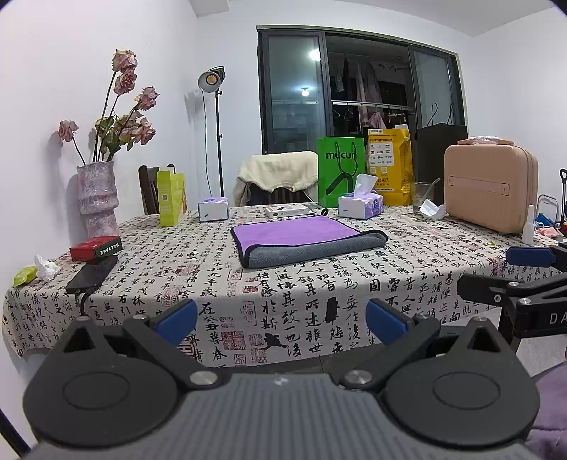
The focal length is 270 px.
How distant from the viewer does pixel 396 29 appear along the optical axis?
1975 millimetres

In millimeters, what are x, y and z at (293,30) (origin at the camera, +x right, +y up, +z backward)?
(120, 2018, -2018)

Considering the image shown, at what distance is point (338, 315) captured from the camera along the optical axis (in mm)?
371

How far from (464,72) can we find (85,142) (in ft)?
11.588

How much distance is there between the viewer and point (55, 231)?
53.6 cm

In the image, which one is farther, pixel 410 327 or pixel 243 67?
pixel 243 67

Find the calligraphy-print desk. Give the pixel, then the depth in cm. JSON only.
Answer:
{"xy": [354, 293], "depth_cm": 36.5}

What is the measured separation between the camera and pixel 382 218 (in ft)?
2.455

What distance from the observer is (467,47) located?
2.006 metres

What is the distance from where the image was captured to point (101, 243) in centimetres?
51.4

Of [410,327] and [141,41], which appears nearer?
[410,327]

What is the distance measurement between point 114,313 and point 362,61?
4.112 metres

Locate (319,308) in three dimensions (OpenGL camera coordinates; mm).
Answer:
(54, -104, -367)

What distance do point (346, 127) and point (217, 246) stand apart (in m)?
3.154

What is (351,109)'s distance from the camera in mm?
3133

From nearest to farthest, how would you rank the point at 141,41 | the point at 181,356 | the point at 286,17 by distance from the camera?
the point at 181,356 → the point at 141,41 → the point at 286,17

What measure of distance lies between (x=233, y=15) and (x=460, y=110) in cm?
267.0

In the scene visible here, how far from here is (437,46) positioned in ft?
6.637

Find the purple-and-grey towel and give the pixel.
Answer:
[304, 241]
